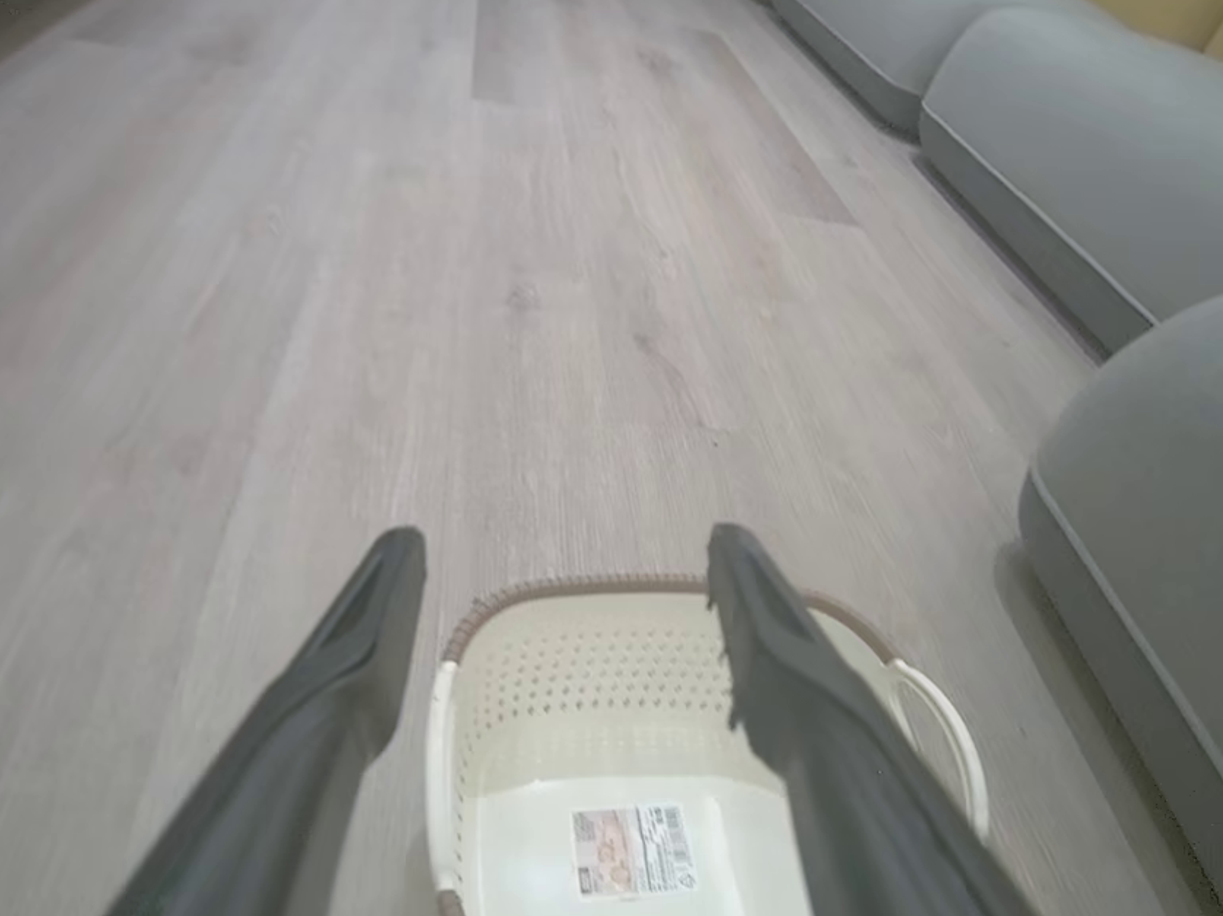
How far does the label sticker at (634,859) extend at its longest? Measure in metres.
~0.081m
